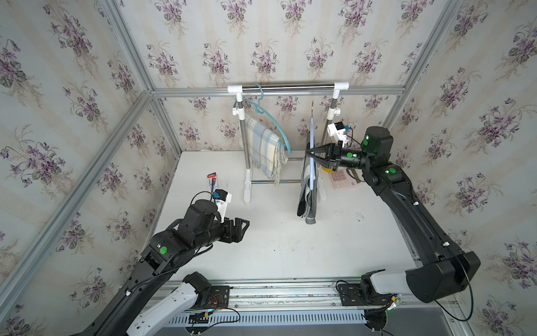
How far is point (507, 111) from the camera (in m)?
0.601
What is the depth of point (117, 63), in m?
0.772
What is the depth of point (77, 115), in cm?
61.6
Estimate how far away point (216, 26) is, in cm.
79.7
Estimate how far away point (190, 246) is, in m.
0.467
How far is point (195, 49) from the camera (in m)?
0.847
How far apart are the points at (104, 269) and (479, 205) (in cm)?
127.4
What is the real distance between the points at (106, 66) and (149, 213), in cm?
62.1
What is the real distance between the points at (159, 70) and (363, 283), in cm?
116.0
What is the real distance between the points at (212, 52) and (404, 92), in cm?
89.5
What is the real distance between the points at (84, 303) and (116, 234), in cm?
21.7
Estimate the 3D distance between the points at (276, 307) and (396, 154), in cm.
92.7
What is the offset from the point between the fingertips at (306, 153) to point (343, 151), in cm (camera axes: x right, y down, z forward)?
9.8, -0.2, -4.6
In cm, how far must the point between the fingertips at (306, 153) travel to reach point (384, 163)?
21.8
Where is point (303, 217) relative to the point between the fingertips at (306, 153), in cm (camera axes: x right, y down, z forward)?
1.6, 23.6, 14.8
